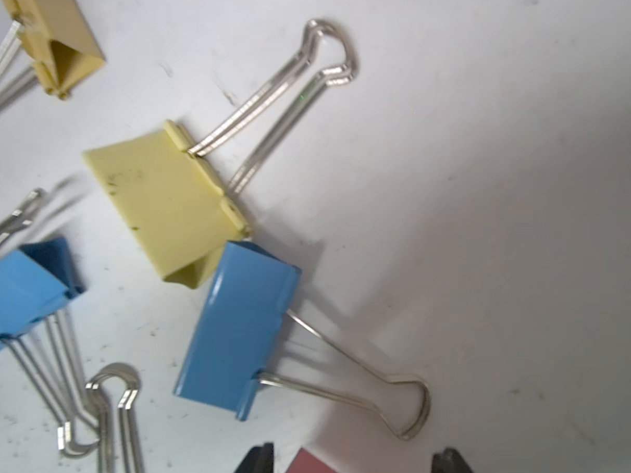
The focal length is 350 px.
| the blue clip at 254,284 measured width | 25 millimetres |
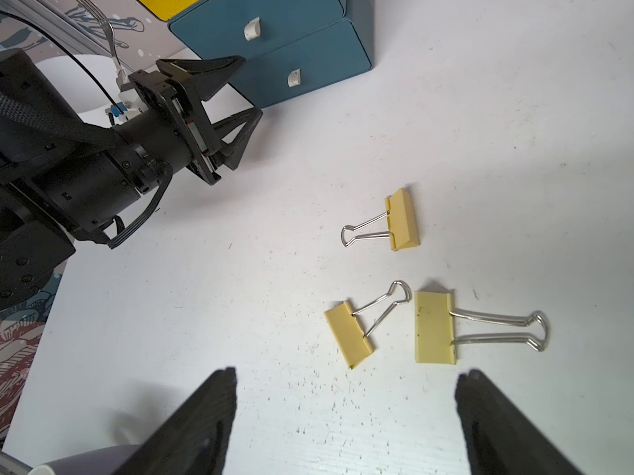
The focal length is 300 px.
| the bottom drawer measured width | 67 millimetres |
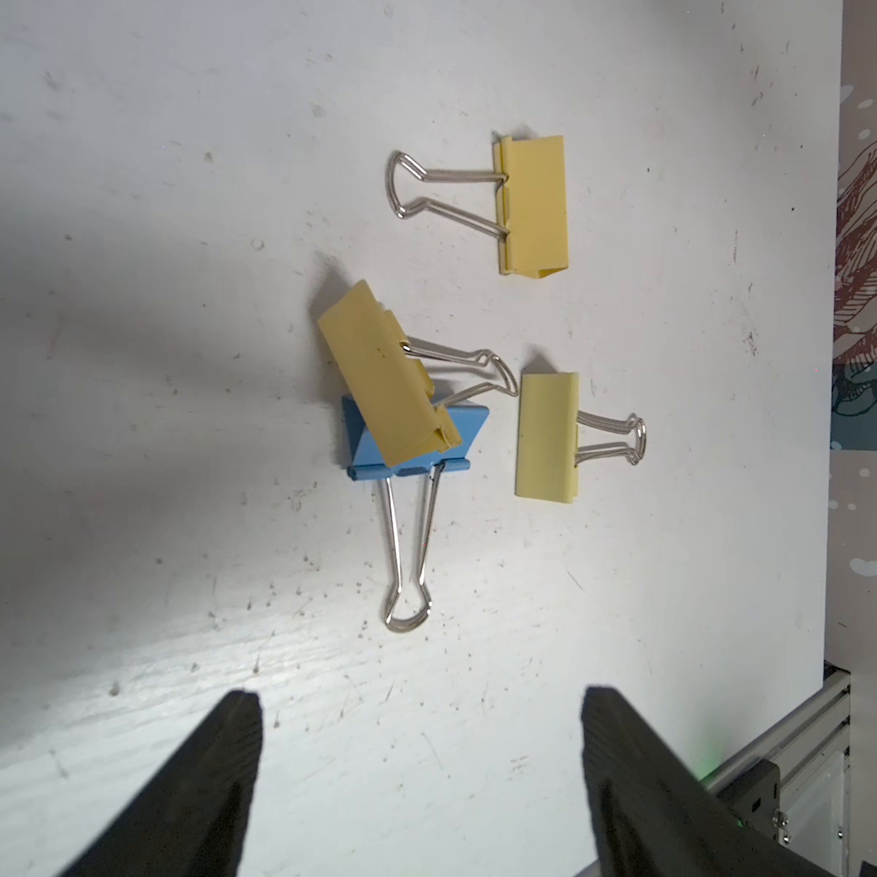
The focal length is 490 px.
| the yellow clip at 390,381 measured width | 22 millimetres |
